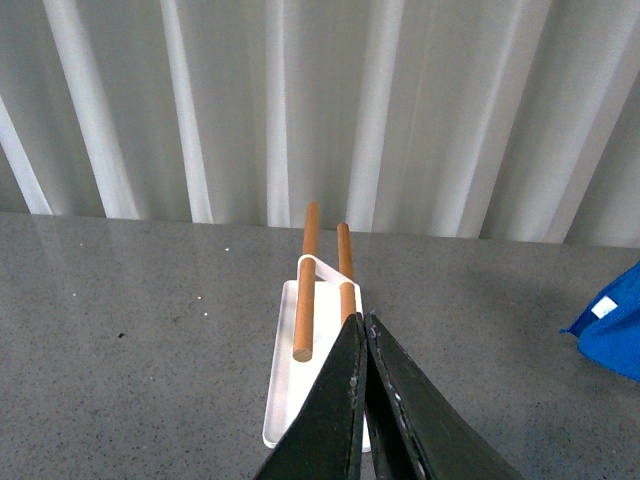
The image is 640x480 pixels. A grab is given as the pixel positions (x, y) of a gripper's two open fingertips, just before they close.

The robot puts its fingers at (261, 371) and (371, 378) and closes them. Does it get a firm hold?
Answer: No

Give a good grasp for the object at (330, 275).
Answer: [[285, 284], [364, 304]]

